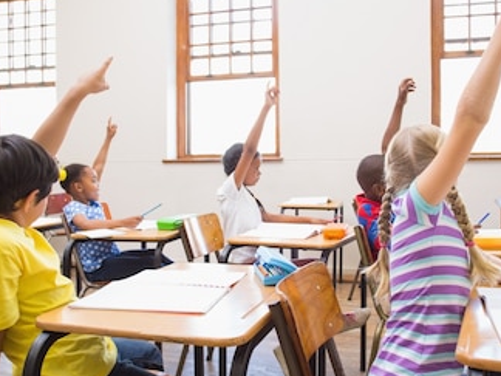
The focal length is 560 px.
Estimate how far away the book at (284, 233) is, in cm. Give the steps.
Edge pixels: (244, 232), (318, 234)
Physical size ≈ 35.8 cm
Size in the image = √((318 - 244)² + (234 - 232)²) = 74 px
Distance from the camera = focal length × physical size / size in the image = 560 × 35.8 / 74 = 270.9 cm
